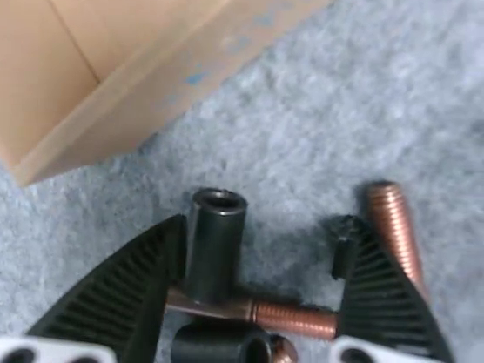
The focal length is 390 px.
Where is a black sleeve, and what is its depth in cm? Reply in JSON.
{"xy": [214, 245], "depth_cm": 11.9}
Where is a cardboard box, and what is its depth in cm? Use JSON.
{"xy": [93, 50], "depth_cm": 13.4}
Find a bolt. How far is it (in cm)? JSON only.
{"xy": [297, 319], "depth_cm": 12.2}
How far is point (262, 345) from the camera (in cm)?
12.6
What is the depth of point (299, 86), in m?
0.108
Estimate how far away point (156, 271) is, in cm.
9.9
